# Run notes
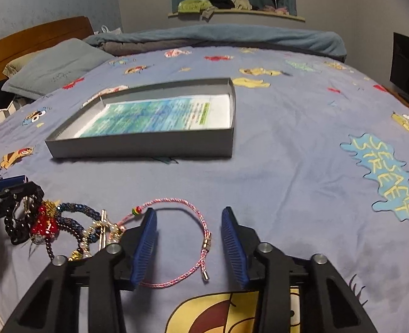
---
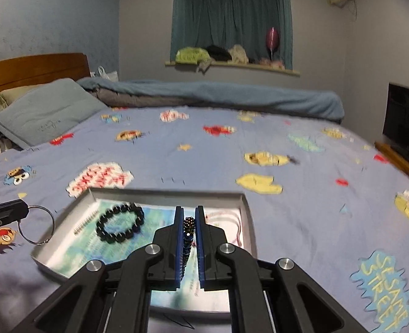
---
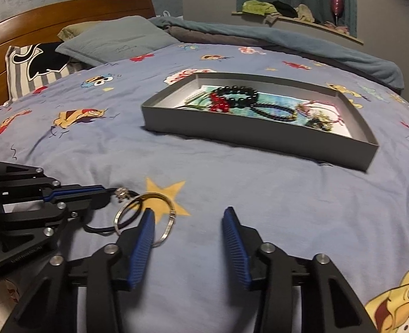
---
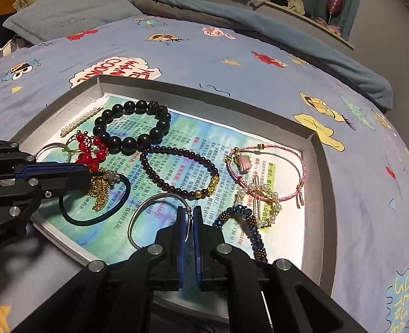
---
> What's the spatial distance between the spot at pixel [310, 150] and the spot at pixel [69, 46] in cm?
61.1 centimeters.
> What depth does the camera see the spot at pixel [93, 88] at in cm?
21.0 centimeters.
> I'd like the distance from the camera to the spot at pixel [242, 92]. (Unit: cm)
29.3 centimeters.
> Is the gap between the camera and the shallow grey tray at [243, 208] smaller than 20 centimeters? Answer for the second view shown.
No.
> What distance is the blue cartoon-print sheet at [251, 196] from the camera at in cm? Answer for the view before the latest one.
14.3 centimeters.
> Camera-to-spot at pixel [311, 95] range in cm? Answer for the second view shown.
97.1 centimeters.
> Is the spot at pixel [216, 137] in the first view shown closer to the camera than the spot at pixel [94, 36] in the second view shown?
Yes.
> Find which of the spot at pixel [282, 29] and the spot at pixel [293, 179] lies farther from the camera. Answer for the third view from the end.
The spot at pixel [282, 29].
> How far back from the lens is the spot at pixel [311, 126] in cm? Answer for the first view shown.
24.1 centimeters.
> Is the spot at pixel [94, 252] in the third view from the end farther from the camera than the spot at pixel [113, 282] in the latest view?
Yes.
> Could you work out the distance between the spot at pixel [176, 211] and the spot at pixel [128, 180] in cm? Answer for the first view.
7.2 centimeters.
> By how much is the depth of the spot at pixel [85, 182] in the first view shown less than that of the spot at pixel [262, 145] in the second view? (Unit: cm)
39.4 centimeters.
